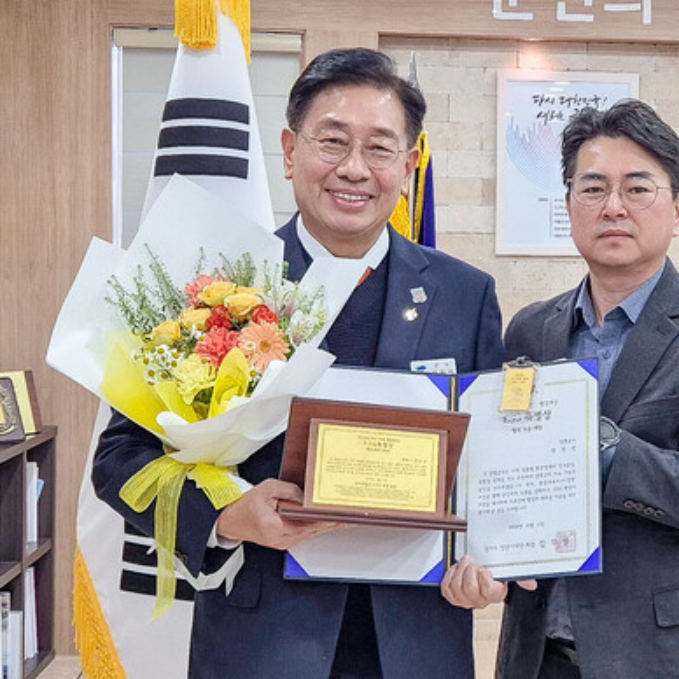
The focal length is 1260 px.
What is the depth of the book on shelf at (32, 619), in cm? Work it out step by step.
Edges: (29, 568), (31, 659)
Real size ≈ 32.6 cm
Size in the image = sqrt((31 - 29)^2 + (659 - 568)^2) = 91 px
Distance from the camera = focal length * real size / size in the image = 1260 * 32.6 / 91 = 451.4 cm
